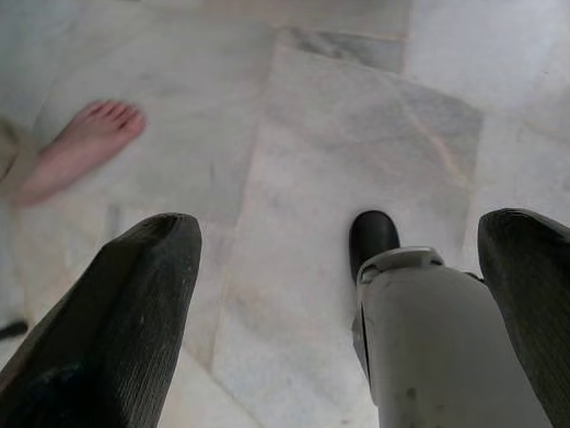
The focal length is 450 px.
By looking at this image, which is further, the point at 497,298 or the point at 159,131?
the point at 159,131

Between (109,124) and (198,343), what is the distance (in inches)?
13.99

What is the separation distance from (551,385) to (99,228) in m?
0.704

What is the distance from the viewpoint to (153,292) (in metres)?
0.073

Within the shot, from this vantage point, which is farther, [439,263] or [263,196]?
[263,196]

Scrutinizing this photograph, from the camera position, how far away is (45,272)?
0.708 meters

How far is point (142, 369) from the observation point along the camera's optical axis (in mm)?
70

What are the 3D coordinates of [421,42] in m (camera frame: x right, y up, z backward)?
(0.203, 0.255, -0.642)

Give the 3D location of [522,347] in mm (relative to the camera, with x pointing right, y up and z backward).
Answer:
(45, -25, -83)

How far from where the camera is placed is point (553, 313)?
0.071 m

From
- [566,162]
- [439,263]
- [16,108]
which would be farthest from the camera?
[16,108]

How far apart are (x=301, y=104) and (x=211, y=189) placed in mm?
184

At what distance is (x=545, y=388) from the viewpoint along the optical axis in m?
0.075

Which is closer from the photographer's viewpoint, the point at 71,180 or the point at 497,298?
the point at 497,298

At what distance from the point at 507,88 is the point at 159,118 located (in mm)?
519

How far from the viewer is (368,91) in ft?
2.122

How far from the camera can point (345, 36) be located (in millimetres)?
659

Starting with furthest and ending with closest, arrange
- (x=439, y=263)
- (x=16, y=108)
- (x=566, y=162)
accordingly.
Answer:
(x=16, y=108), (x=566, y=162), (x=439, y=263)

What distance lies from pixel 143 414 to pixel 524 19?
744mm

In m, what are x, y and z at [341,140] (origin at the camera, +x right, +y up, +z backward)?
(0.084, 0.107, -0.646)

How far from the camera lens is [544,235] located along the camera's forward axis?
0.078 metres

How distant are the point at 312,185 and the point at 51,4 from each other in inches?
23.40

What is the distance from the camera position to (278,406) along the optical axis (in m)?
0.649
